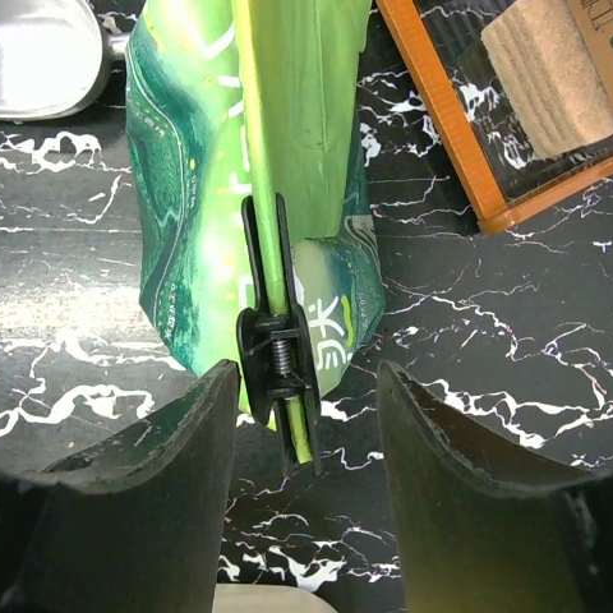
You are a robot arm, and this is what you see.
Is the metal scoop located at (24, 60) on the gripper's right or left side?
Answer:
Left
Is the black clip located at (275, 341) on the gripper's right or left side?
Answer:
Left
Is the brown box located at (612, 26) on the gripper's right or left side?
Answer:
Right
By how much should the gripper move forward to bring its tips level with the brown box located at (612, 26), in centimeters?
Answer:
About 23.7 cm
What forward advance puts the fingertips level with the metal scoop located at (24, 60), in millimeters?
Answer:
About 244 mm
